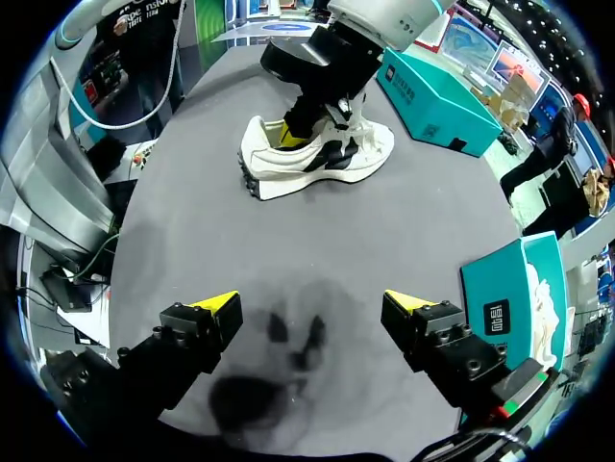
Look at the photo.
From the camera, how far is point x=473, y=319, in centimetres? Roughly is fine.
24 centimetres
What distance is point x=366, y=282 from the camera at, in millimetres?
274 millimetres
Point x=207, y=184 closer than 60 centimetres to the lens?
Yes
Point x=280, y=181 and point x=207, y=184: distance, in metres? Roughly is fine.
0.13 metres
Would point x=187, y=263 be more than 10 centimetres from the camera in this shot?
Yes
